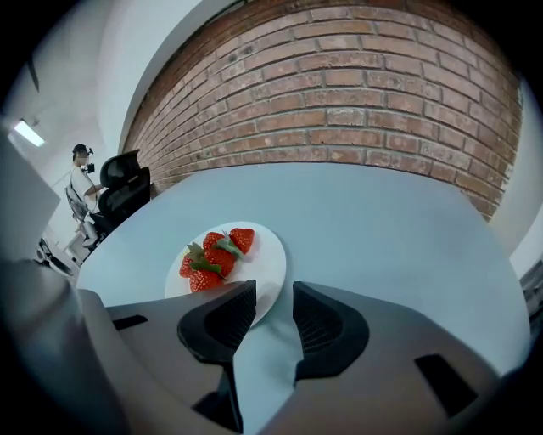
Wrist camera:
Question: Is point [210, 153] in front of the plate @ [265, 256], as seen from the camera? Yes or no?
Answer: no

